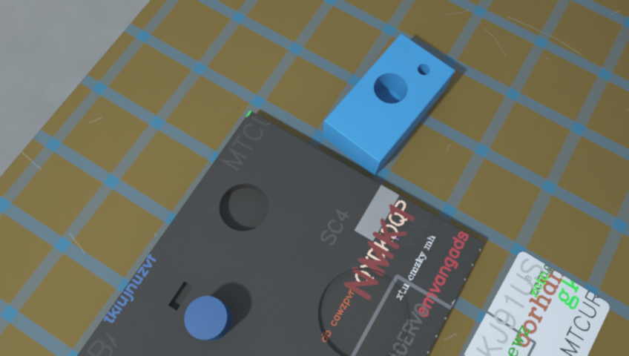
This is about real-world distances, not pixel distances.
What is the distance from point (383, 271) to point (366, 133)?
7.4cm.

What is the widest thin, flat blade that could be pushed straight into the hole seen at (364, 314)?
4.7cm.

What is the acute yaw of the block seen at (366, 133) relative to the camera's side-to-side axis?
51°.

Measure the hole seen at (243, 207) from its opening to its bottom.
0.8cm.

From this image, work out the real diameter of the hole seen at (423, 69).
0.7cm.

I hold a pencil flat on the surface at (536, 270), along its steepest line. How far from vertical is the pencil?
90°.

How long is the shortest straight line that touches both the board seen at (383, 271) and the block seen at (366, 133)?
0.6cm.

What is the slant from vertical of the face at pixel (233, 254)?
90°.

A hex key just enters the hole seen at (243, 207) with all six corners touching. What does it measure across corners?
2.7cm.

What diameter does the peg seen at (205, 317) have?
2.0cm.

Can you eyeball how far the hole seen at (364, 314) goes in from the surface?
0.4cm.

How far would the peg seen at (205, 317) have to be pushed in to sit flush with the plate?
1.9cm.

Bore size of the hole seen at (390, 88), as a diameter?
1.9cm.

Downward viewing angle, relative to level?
72°.

